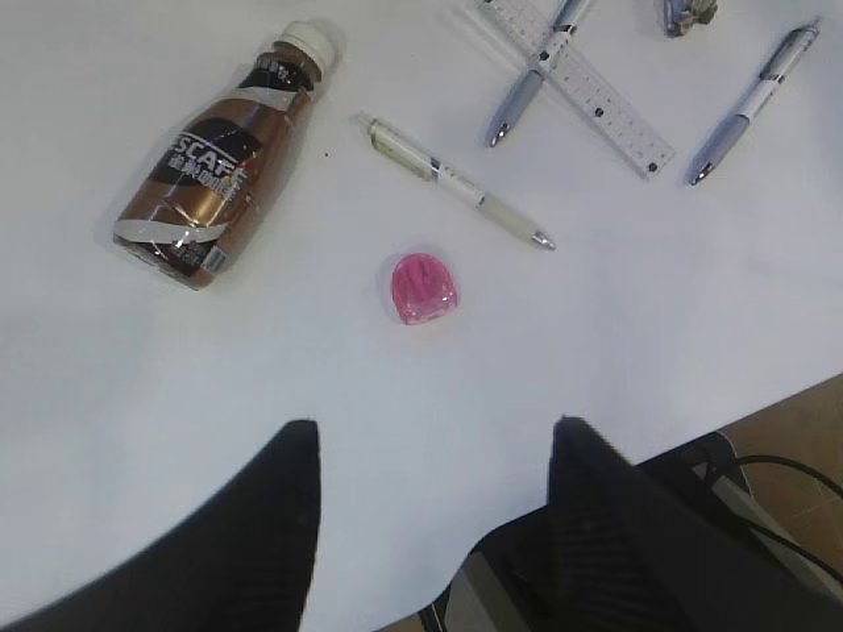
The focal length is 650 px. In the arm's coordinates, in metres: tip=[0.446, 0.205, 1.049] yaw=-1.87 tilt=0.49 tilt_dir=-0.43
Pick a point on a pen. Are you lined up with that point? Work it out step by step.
Pen: at (387, 138)
Where the gripper would land: (396, 400)
Gap right in the image: about -0.007 m
Gap up in the image: about 0.161 m
Image right, in the arm's axes = (cos(yaw), sin(yaw)) = (cos(-1.87), sin(-1.87)) = (-0.295, -0.956)
Image up, in the arm's axes = (-sin(yaw), cos(yaw)) = (0.956, -0.295)
Move = gap right * image right + gap up * image up = -0.007 * (-0.295, -0.956) + 0.161 * (0.956, -0.295) = (0.156, -0.041) m
Goal = tip + move = (0.446, 0.205) + (0.156, -0.041) = (0.602, 0.164) m
Length of the move = sqrt(0.156^2 + (-0.041)^2) = 0.161 m
Lined up (within 0.02 m)? 0.161 >= 0.02, so no
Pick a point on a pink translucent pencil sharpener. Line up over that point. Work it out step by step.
Pink translucent pencil sharpener: at (426, 296)
Where the gripper would land: (396, 400)
Gap right in the image: about 0.017 m
Gap up in the image: about 0.062 m
Image right, in the arm's axes = (cos(yaw), sin(yaw)) = (cos(-1.87), sin(-1.87)) = (-0.295, -0.956)
Image up, in the arm's axes = (-sin(yaw), cos(yaw)) = (0.956, -0.295)
Move = gap right * image right + gap up * image up = 0.017 * (-0.295, -0.956) + 0.062 * (0.956, -0.295) = (0.054, -0.035) m
Goal = tip + move = (0.446, 0.205) + (0.054, -0.035) = (0.500, 0.170) m
Length of the move = sqrt(0.054^2 + (-0.035)^2) = 0.064 m
Lined up already (within 0.02 m)? 0.064 >= 0.02, so no
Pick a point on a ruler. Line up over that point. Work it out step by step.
Ruler: at (636, 138)
Where the gripper would land: (396, 400)
Gap right in the image: about 0.154 m
Gap up in the image: about 0.168 m
Image right, in the arm's axes = (cos(yaw), sin(yaw)) = (cos(-1.87), sin(-1.87)) = (-0.295, -0.956)
Image up, in the arm's axes = (-sin(yaw), cos(yaw)) = (0.956, -0.295)
Move = gap right * image right + gap up * image up = 0.154 * (-0.295, -0.956) + 0.168 * (0.956, -0.295) = (0.115, -0.197) m
Goal = tip + move = (0.446, 0.205) + (0.115, -0.197) = (0.561, 0.008) m
Length of the move = sqrt(0.115^2 + (-0.197)^2) = 0.228 m
Lined up already (within 0.02 m)? 0.228 >= 0.02, so no
